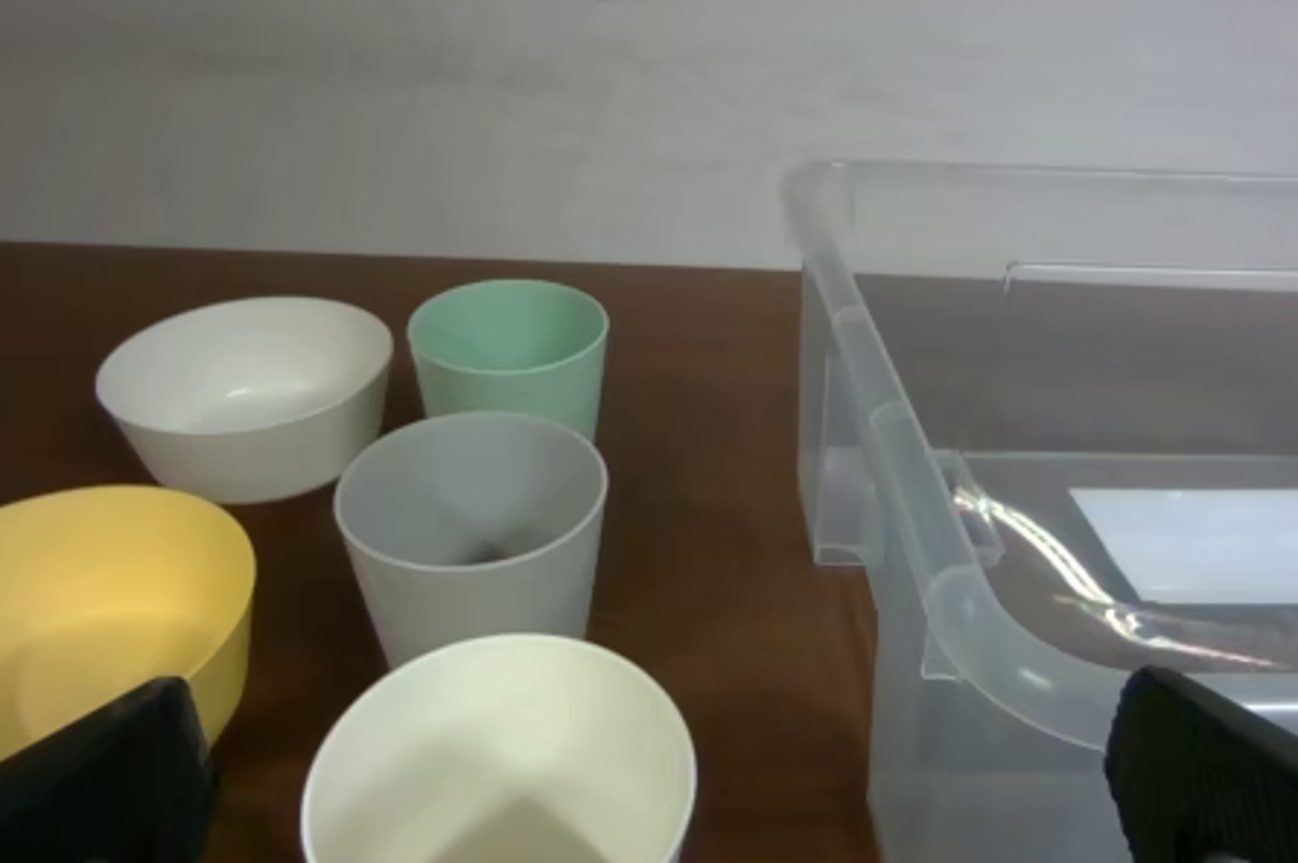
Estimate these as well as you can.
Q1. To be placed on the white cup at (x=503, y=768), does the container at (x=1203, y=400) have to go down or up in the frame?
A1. Down.

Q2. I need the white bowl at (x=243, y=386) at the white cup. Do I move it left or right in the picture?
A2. Right.

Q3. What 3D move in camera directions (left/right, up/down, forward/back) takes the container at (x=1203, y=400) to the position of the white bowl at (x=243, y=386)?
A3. Left: 44.5 centimetres, then up: 0.7 centimetres, then forward: 2.6 centimetres.

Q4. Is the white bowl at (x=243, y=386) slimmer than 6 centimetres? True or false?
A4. False.

